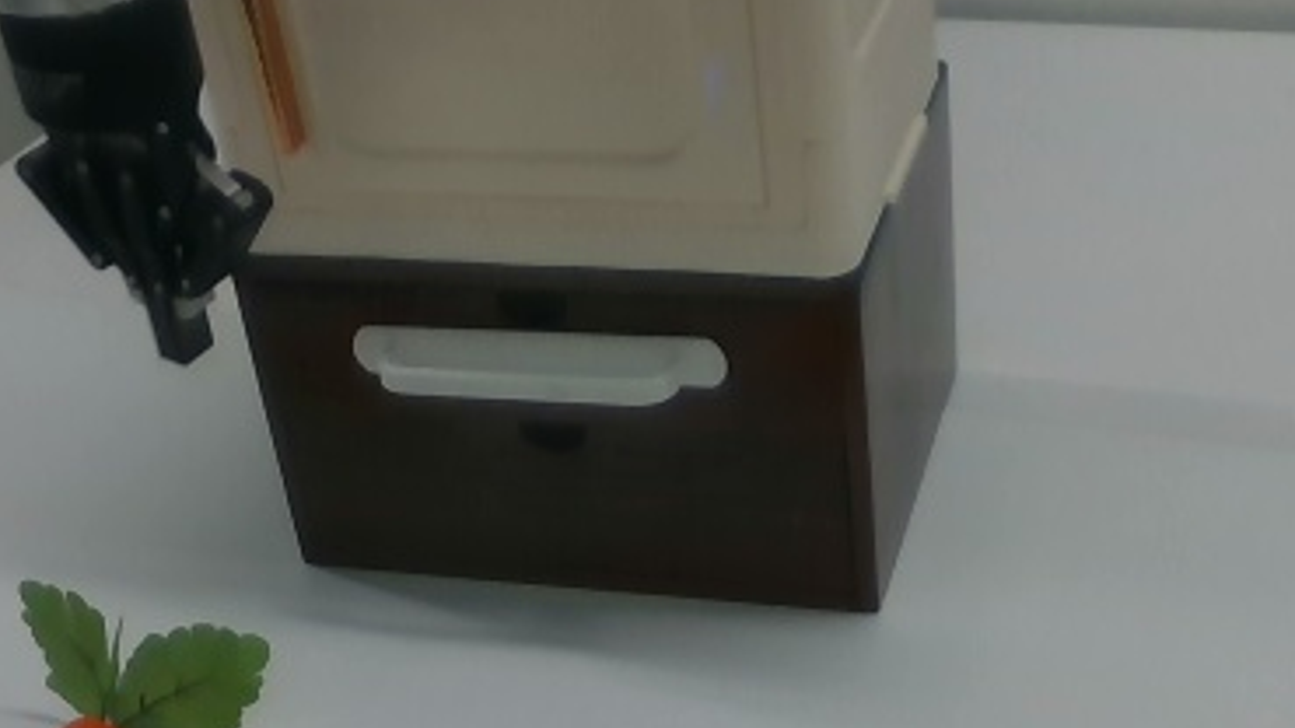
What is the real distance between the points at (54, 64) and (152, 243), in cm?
9.4
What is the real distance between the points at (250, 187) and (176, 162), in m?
0.031
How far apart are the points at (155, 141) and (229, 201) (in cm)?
3.9
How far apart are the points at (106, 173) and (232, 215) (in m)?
0.069
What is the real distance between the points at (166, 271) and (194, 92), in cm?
8.5
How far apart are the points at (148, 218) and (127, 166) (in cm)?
2.5
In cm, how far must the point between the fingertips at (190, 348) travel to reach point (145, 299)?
3.4
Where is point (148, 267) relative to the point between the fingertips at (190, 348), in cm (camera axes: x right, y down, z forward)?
-1.3, -3.4, -2.9
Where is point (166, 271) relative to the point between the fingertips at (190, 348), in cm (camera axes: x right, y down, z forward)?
-0.2, -3.1, -4.5
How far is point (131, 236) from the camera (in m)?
0.917
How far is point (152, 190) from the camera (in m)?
0.887
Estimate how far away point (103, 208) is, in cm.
90.5
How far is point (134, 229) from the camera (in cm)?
90.2
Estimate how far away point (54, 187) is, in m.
0.926
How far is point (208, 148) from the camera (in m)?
0.880
